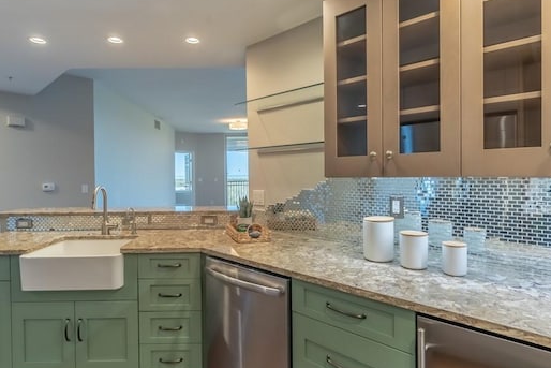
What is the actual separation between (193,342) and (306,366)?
0.79 meters

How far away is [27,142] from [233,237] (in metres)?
3.49

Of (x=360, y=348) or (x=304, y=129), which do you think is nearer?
(x=360, y=348)

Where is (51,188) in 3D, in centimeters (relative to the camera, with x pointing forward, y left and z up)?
(409, 281, -5)

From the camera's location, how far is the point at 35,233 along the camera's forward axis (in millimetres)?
2373

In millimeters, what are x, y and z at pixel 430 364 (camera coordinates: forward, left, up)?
(1095, -483, -564)

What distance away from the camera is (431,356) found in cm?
109

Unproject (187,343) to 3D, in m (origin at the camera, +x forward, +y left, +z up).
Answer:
(1.93, 0.51, -0.92)

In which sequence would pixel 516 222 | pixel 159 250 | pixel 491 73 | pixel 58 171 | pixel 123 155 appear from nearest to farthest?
pixel 491 73
pixel 516 222
pixel 159 250
pixel 58 171
pixel 123 155

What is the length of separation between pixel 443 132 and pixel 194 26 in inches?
65.8

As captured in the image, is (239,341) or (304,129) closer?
(239,341)

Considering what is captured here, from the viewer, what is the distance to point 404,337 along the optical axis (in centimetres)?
115

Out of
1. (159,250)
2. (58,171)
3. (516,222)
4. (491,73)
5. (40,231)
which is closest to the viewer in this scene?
(491,73)

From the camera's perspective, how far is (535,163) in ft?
3.74

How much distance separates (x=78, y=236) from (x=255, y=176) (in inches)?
51.8

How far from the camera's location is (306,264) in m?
1.55

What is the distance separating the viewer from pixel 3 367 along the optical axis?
1857mm

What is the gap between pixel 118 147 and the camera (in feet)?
17.0

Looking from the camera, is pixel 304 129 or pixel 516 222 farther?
pixel 304 129

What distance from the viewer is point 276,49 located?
7.84 ft

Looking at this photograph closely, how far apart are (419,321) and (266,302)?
68 cm

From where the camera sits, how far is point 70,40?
2344 millimetres

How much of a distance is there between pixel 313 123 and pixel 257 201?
28.9 inches
